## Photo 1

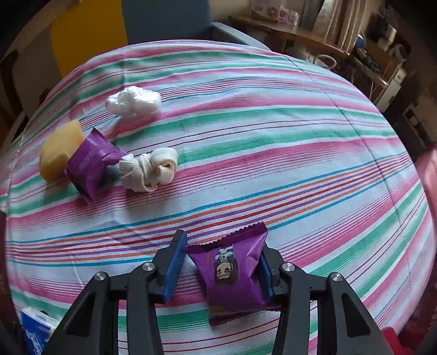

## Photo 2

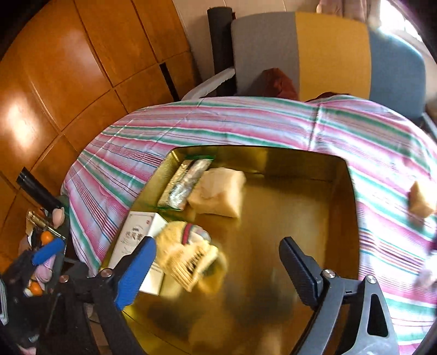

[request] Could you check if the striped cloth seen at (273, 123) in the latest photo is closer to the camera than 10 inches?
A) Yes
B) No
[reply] B) No
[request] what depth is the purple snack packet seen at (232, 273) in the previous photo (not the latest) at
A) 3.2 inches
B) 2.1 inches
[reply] A) 3.2 inches
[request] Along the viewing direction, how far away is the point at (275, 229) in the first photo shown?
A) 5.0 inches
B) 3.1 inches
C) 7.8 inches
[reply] A) 5.0 inches
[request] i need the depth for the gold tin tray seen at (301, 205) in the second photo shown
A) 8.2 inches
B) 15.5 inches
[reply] A) 8.2 inches
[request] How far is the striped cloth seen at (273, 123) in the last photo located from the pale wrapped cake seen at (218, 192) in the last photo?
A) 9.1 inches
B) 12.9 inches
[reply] A) 9.1 inches
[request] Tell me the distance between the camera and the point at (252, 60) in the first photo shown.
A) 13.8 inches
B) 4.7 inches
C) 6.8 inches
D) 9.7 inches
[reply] D) 9.7 inches
